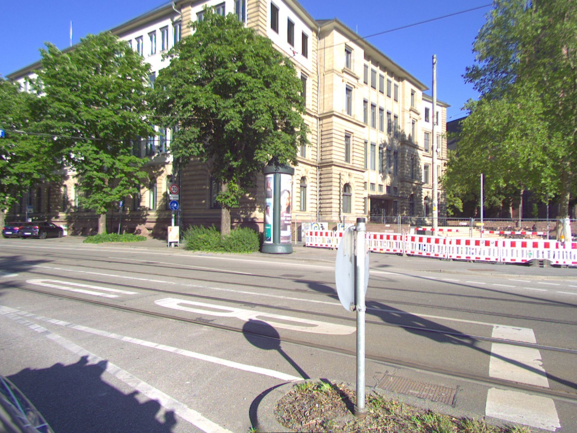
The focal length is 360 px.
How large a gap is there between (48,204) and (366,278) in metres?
43.8

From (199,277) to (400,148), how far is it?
126ft

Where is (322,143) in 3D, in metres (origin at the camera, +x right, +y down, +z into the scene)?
(3.18, -6.58, 33.27)

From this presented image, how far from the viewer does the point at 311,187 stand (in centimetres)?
3289

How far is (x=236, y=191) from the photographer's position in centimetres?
1916

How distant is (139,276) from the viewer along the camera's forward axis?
10.2 m

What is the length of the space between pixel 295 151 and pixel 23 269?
1354 centimetres

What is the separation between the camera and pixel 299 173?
102ft

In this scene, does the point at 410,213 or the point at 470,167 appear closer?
the point at 470,167

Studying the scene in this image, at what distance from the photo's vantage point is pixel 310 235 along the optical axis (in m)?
22.2

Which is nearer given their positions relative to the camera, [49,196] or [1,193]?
[1,193]

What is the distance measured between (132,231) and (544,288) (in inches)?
1276

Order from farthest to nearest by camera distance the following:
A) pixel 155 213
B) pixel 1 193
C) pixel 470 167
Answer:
pixel 1 193 > pixel 155 213 > pixel 470 167

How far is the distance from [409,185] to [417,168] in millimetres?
3213

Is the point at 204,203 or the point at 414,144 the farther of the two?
the point at 414,144

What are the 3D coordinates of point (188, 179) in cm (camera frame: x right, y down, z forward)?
(-807, -294, 2923)

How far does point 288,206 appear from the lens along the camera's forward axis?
18.4 metres

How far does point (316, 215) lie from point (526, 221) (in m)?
51.1

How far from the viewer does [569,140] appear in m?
27.3

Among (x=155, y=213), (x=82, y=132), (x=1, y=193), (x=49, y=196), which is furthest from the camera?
(x=49, y=196)

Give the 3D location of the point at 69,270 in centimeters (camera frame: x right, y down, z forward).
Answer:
(-699, 166, 1168)

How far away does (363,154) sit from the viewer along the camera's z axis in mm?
36391

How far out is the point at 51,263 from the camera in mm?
13579
